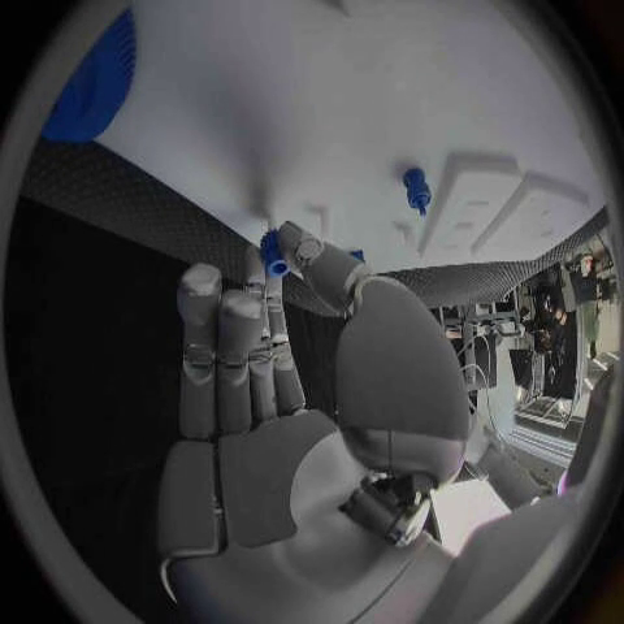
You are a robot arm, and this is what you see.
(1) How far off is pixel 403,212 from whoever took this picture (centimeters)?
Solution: Estimated at 11.4 cm.
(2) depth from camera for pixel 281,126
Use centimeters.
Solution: Around 6.3 cm.
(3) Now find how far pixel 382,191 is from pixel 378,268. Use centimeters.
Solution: I get 13.3 cm.
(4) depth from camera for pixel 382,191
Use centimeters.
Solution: 9.9 cm, roughly.
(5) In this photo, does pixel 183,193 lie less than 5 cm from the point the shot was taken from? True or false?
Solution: False.
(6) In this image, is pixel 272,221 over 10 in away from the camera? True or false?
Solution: False.
